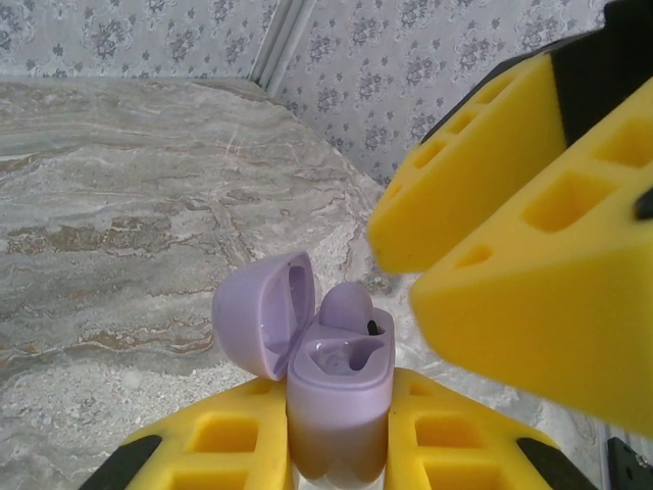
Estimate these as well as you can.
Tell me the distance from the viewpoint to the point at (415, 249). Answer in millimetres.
I'd say 105 mm.
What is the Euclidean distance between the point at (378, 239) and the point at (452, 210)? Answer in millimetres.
Estimated: 21 mm.
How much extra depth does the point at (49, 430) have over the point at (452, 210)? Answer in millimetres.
The point at (49, 430) sits 111 mm further back.
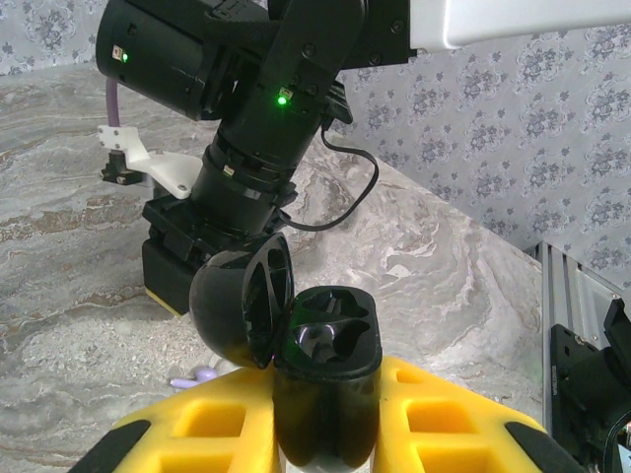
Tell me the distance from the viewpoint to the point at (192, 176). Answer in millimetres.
I'd say 281 mm.
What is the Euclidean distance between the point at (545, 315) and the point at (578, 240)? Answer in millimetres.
Estimated: 215 mm.
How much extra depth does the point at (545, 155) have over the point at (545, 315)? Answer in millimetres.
The point at (545, 155) sits 90 mm further back.
